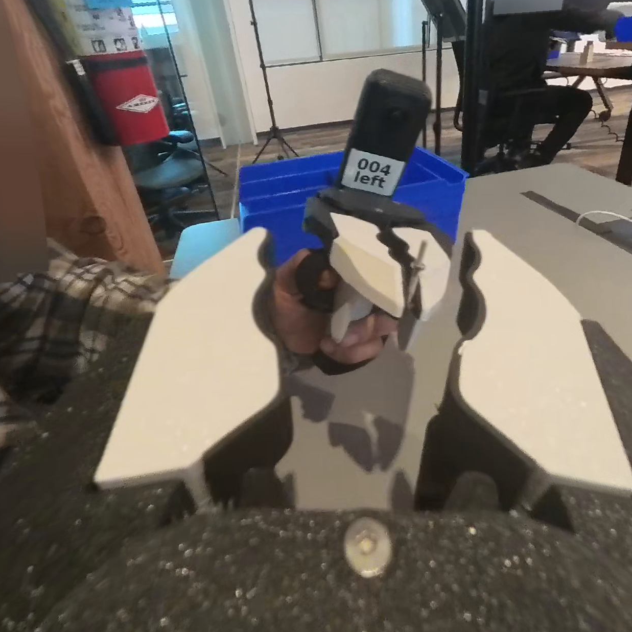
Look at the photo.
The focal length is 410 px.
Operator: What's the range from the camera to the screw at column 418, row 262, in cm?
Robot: 16.8 centimetres, roughly.
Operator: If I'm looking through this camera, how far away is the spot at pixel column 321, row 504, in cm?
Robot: Roughly 29.5 centimetres.
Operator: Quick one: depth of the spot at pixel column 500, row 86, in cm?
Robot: I'd estimate 199.2 centimetres.
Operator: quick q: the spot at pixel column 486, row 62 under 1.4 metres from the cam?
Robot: No
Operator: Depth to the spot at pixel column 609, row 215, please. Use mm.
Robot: Looks like 549 millimetres.
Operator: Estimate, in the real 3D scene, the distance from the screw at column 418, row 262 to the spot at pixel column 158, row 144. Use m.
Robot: My estimate is 2.735 metres.
